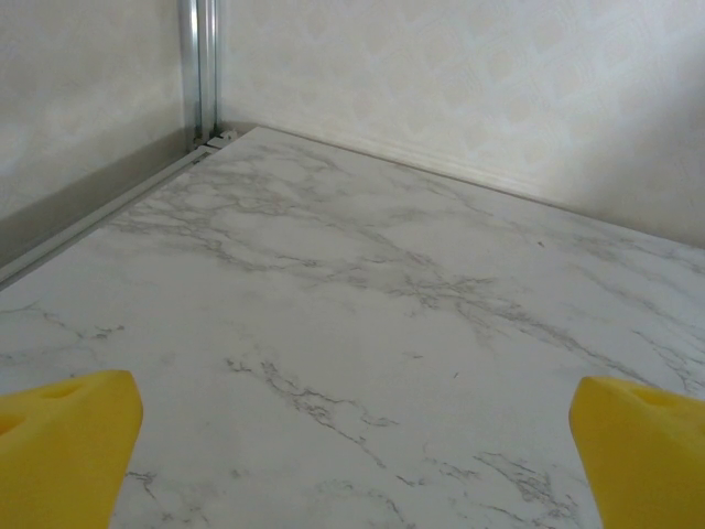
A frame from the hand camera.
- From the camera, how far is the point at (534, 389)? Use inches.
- About 10.2 in
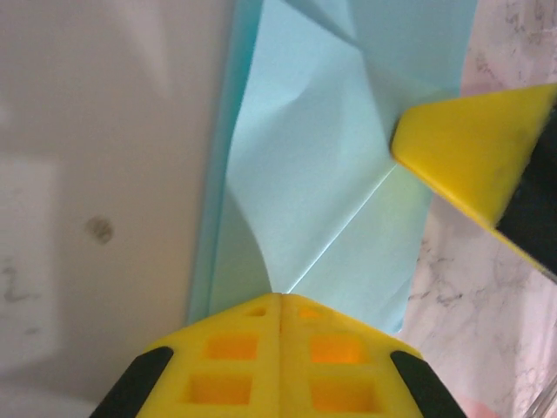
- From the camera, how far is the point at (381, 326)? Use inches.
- About 5.2 in
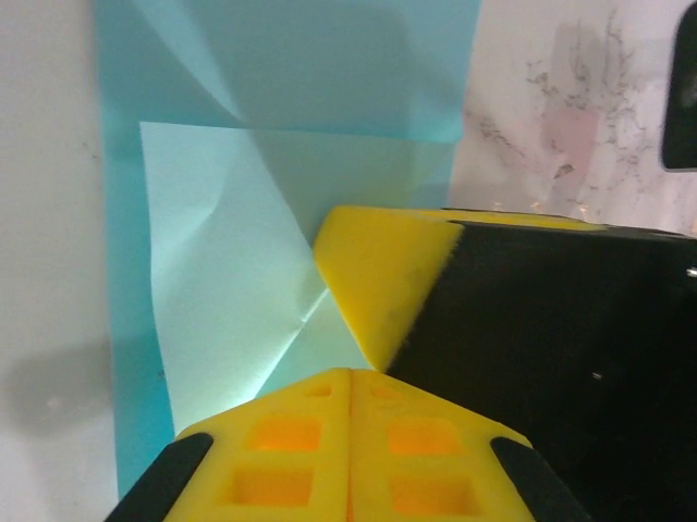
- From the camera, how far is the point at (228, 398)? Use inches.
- About 4.3 in
